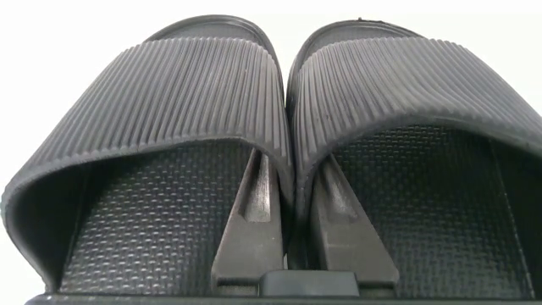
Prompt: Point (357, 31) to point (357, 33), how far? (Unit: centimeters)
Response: 0.1 cm

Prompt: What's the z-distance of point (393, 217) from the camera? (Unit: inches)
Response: 3.8 in

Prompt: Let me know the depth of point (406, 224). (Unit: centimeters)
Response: 9.4 cm

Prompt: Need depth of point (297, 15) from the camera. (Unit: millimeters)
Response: 249 mm

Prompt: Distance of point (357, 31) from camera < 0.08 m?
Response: no

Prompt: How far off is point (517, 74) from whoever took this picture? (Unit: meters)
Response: 0.236 m

